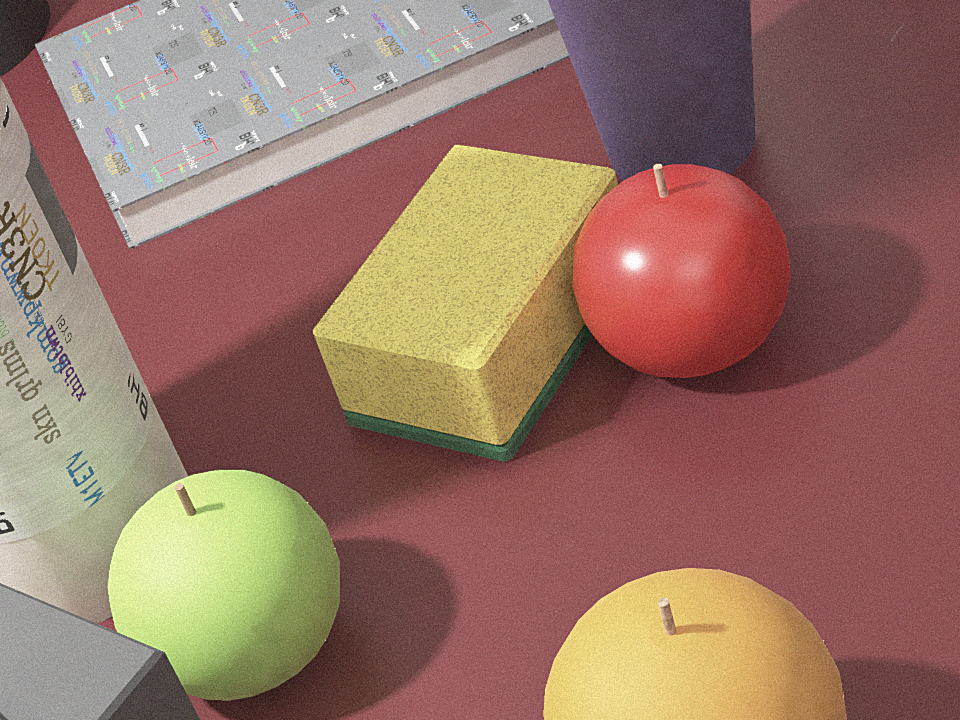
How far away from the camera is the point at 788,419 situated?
1.946 feet

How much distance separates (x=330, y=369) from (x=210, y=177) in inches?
5.26

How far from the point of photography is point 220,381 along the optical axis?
2.172 feet

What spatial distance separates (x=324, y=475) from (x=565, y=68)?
7.86 inches

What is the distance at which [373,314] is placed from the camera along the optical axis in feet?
1.984

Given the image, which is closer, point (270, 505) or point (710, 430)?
point (270, 505)

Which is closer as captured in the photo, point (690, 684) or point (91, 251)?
point (690, 684)

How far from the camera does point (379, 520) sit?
601 mm

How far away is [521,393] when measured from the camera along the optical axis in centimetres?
60.3

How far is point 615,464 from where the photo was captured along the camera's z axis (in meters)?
0.596

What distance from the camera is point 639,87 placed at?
64.5 centimetres

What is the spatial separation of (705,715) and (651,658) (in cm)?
1.8

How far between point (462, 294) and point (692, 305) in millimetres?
69

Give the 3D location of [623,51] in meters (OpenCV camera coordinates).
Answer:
(0.044, -0.094, 0.635)

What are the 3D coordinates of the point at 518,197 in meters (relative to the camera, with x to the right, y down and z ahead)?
(0.012, -0.049, 0.629)

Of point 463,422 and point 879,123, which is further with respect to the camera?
point 879,123

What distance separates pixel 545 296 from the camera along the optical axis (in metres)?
0.605

